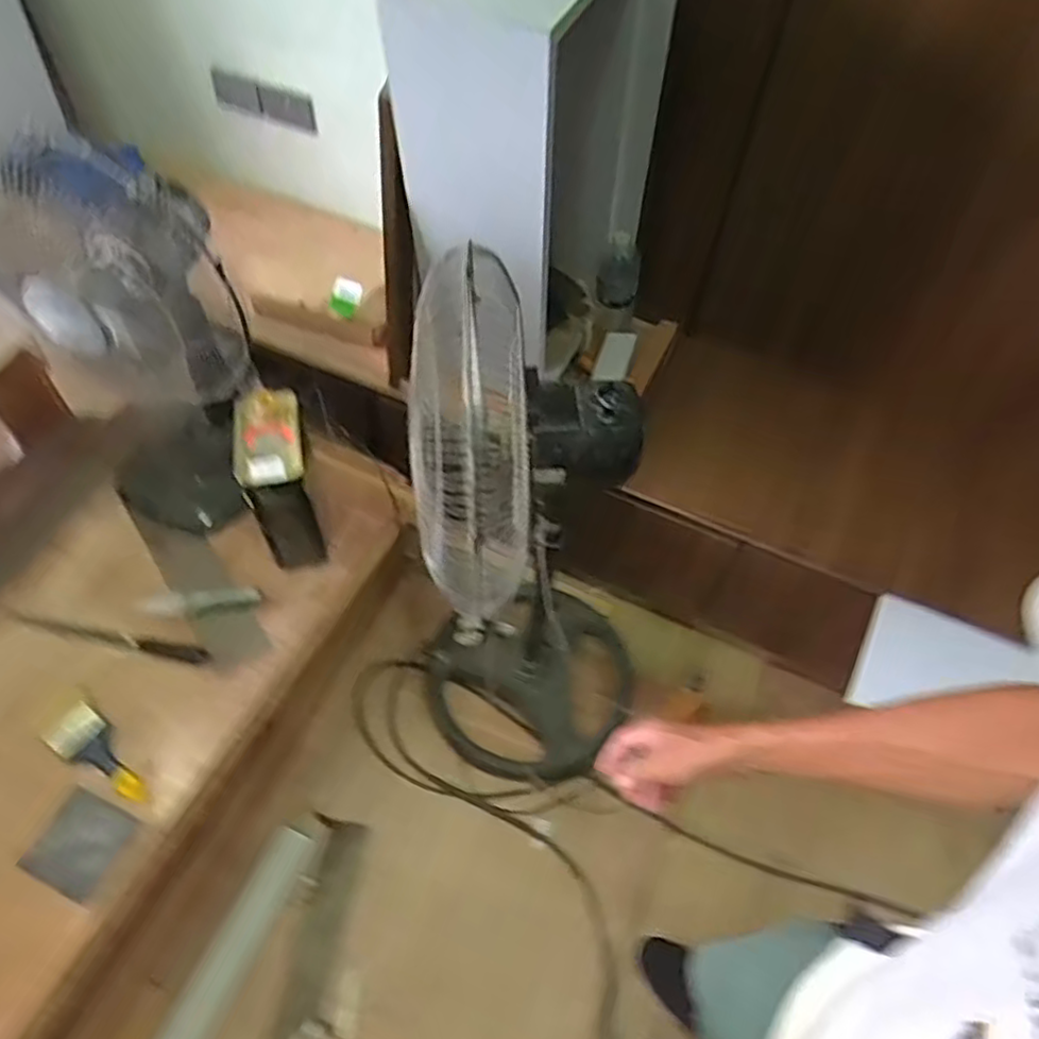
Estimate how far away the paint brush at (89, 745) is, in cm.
99.4
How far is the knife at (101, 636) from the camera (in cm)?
107.7
